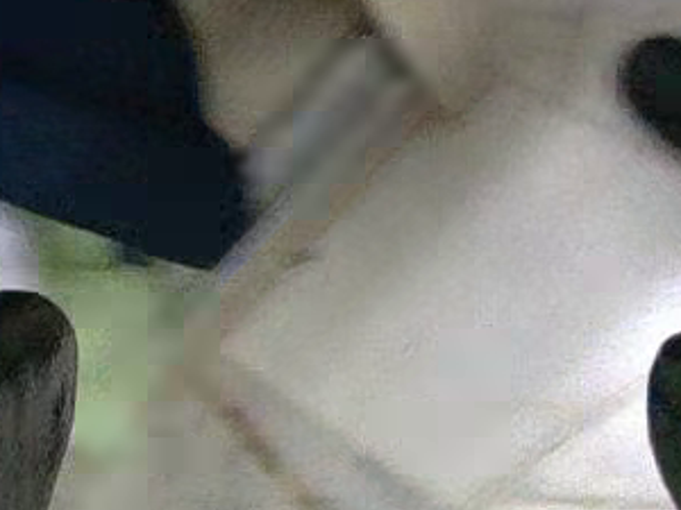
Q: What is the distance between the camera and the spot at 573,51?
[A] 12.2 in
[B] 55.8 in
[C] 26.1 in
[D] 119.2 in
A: [C]
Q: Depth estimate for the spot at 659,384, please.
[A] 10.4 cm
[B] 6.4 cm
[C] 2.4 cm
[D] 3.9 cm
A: [A]
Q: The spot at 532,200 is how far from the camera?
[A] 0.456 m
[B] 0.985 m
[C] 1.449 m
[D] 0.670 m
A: [D]
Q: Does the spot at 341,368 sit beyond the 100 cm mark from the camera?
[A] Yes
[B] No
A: [B]
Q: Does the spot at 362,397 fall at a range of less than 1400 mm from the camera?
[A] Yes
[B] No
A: [A]
